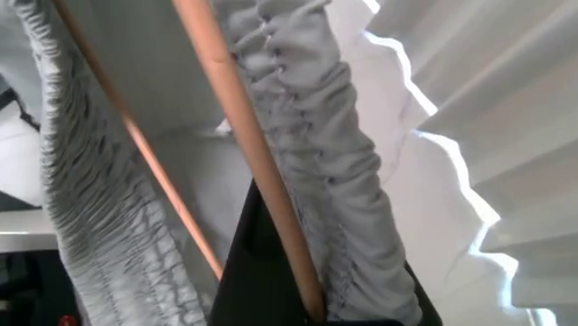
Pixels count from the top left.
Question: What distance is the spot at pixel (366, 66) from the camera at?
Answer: ~1.35 m.

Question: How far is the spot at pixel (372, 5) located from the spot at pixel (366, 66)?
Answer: ~0.28 m.

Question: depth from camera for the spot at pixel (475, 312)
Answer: ~1.14 m.

